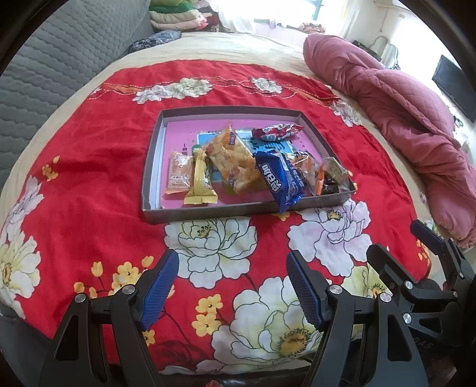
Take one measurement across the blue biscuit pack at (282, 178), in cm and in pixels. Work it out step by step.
Real size: about 6.8 cm
Endpoints: (269, 151), (295, 203)
Apparent size = sqrt((295 - 269)^2 + (203 - 151)^2) = 58 px
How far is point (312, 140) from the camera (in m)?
0.339
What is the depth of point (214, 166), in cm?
24.8
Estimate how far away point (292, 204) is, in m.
0.209
